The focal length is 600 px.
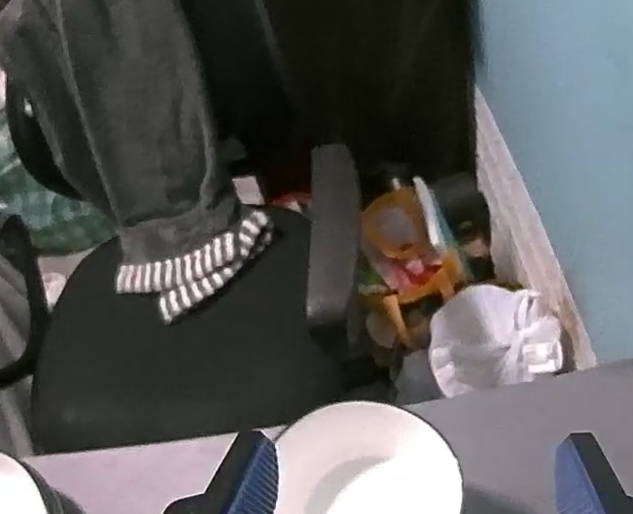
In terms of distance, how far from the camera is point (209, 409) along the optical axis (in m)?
0.698

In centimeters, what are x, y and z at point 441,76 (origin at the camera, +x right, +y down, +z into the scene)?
(22.0, -33.3, 104.6)

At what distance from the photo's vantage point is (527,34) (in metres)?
0.683

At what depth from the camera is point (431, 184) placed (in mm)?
1224

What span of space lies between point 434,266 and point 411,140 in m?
0.330

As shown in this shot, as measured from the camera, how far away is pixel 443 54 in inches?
39.86

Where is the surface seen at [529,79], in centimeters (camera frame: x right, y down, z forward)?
(27.2, -23.9, 73.0)

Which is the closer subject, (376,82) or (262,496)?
(262,496)

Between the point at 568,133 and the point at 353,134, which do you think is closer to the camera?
the point at 568,133

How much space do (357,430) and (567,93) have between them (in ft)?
1.512

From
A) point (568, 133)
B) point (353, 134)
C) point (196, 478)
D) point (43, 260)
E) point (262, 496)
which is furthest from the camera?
point (43, 260)

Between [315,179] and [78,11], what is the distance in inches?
15.72

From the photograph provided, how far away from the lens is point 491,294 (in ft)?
2.637

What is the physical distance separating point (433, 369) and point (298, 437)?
0.539 meters

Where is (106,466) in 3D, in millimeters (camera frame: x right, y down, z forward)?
(-170, 159, 431)

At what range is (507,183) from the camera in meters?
0.978

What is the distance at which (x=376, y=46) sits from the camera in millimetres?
990

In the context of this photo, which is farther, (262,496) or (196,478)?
(196,478)

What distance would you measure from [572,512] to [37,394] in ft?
2.700

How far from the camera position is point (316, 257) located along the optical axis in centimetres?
59.3

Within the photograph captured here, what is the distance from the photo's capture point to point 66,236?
1.589 meters

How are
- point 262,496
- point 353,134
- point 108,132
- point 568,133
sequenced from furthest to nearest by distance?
point 353,134 > point 108,132 > point 568,133 > point 262,496

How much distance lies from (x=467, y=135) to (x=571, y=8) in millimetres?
631
